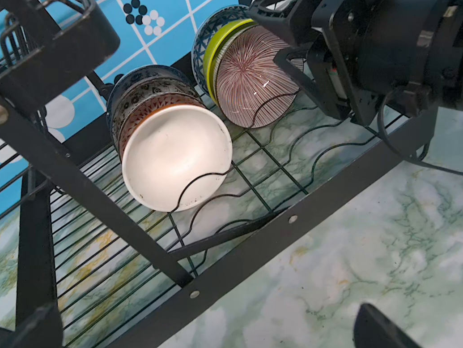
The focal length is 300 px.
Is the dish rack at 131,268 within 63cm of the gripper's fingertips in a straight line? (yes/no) Yes.
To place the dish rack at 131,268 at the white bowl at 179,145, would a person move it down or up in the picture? Up.
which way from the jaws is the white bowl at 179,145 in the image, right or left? Left.
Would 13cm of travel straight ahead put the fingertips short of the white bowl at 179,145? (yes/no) Yes.
